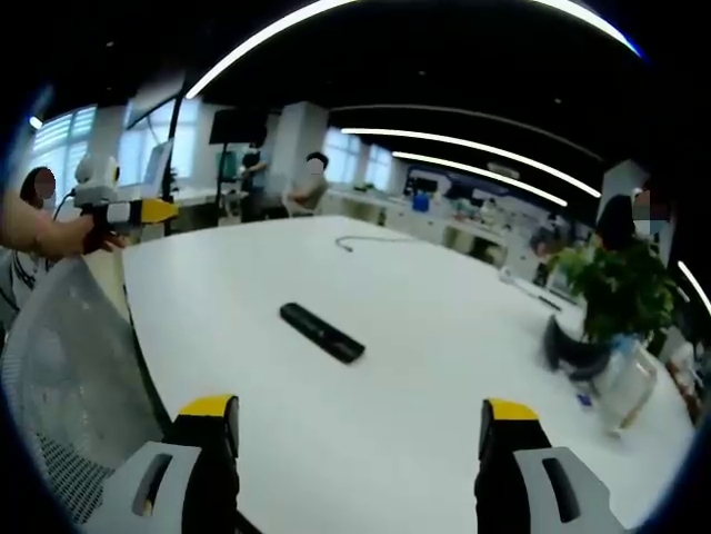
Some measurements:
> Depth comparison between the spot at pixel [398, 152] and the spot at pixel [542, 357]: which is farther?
the spot at pixel [398, 152]
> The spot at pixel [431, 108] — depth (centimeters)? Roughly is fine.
~281 centimeters
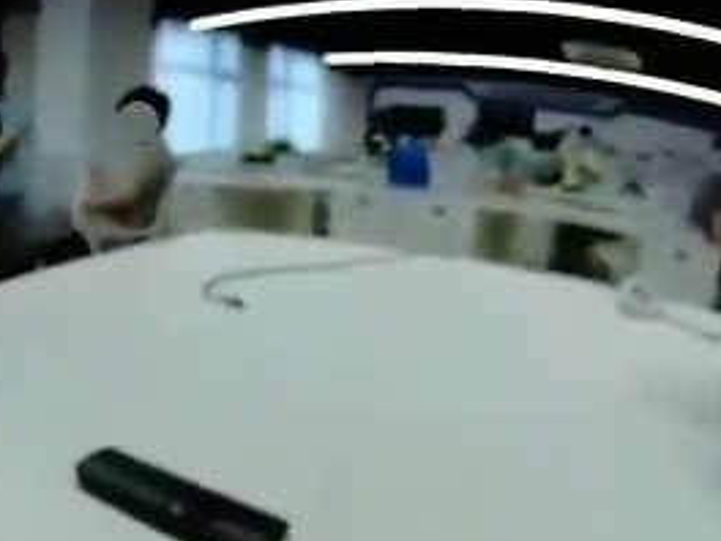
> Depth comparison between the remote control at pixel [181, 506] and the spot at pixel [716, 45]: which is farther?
the spot at pixel [716, 45]
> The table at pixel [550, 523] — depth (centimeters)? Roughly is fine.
~31 centimeters
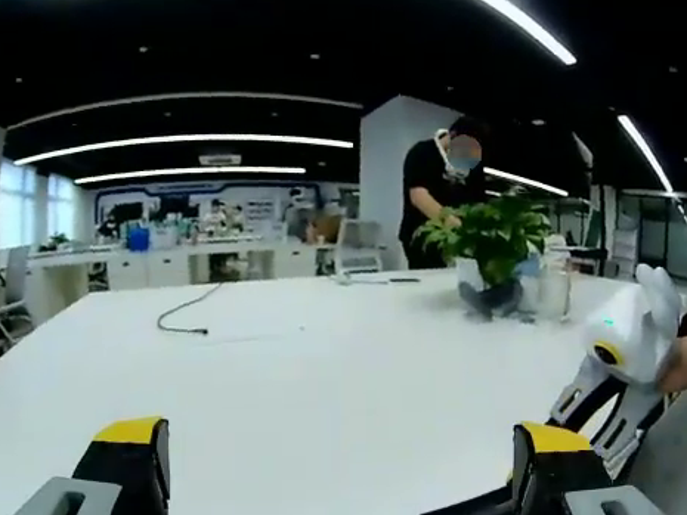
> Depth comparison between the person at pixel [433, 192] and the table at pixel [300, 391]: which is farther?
the person
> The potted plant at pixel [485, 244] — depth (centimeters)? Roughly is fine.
~74 centimeters
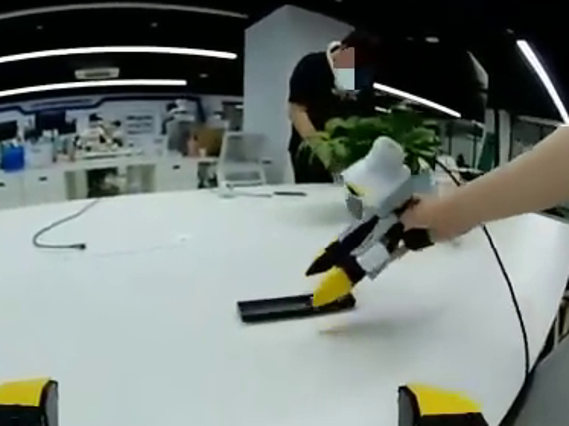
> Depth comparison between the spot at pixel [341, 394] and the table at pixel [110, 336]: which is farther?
the table at pixel [110, 336]
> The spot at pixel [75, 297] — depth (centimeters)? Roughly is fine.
~36 centimeters
